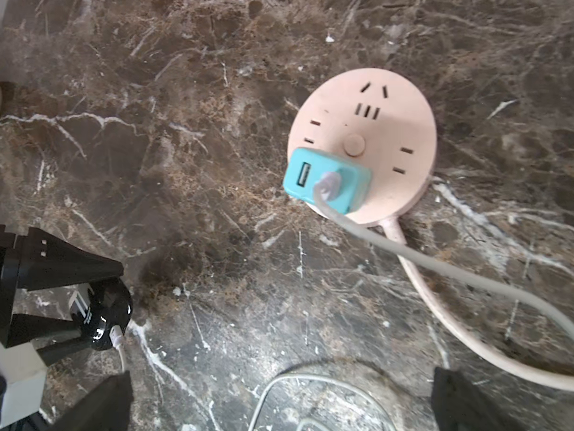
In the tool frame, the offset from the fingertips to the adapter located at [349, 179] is 3.3cm to the right, 2.9cm up and 8.9cm forward.
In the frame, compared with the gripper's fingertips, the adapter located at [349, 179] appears higher.
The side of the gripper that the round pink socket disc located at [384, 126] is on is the right.
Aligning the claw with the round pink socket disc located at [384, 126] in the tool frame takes 6.5cm to the right and 4.2cm up.
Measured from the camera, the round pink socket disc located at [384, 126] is 20.7cm away.
